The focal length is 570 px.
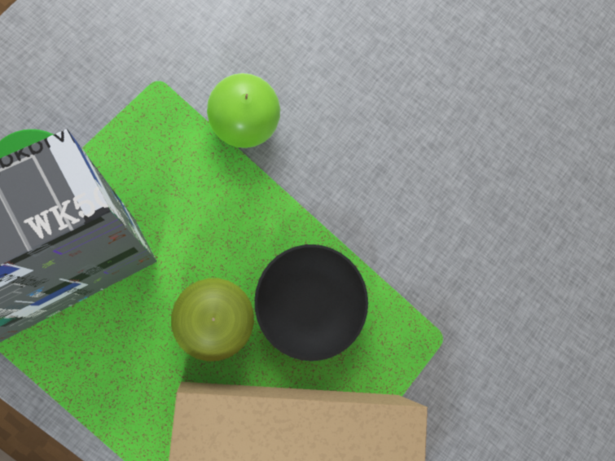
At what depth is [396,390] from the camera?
625 millimetres

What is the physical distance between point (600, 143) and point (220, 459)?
1.932ft

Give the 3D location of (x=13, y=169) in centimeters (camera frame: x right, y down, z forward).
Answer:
(-15.8, -3.3, 30.5)

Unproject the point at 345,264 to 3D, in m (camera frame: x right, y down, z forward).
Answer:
(0.041, 0.036, 0.610)

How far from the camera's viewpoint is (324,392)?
23.13 inches

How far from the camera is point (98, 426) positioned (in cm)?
56.8

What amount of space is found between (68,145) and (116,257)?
16.0 cm

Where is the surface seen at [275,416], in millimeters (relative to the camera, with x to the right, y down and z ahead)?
(-29, 169, 515)

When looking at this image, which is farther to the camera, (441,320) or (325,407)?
(441,320)

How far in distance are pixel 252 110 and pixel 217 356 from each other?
0.804ft

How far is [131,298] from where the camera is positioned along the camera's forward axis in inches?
23.26

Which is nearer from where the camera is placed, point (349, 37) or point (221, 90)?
point (221, 90)

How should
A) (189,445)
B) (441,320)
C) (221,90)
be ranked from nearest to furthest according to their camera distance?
1. (189,445)
2. (221,90)
3. (441,320)

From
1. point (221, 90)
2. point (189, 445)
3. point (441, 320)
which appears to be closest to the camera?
point (189, 445)

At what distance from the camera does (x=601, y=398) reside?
66.7cm

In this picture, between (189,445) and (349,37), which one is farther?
(349,37)

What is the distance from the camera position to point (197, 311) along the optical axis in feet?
1.737

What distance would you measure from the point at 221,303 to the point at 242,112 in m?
0.191

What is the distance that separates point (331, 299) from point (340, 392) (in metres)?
0.099

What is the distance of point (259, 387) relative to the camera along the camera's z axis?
59.2 centimetres

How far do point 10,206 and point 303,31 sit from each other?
17.99 inches

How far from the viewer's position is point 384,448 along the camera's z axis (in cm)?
52.7

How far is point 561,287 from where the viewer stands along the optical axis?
2.227 feet
